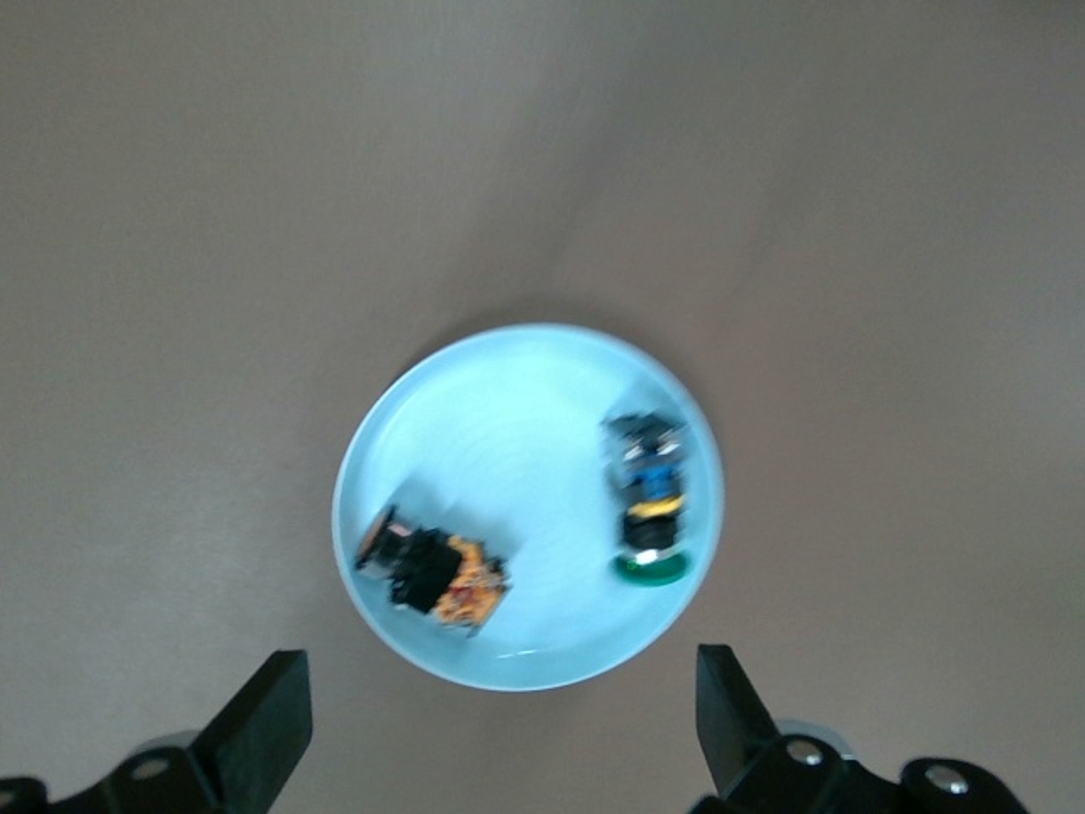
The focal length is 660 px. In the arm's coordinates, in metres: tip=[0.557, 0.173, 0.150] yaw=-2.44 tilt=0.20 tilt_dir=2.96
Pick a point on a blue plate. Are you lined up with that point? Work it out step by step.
Blue plate: pixel (484, 441)
Going straight down, the gripper lands at: (482, 462)
Error right in the image ≈ 0.001 m
Error up in the image ≈ 0.011 m
Image right, in the arm's axes = (cos(yaw), sin(yaw)) = (cos(-2.44), sin(-2.44)) = (-0.764, -0.645)
Image up, in the arm's axes = (-sin(yaw), cos(yaw)) = (0.645, -0.764)
Move = error right × image right + error up × image up = 0.001 × (-0.764, -0.645) + 0.011 × (0.645, -0.764) = (0.006, -0.009) m
Goal = tip + move = (0.557, 0.173) + (0.006, -0.009) = (0.563, 0.164) m
Length of the move = √(0.006² + (-0.009)²) = 0.011 m
Lined up (within 0.02 m)? 0.011 < 0.02, so yes
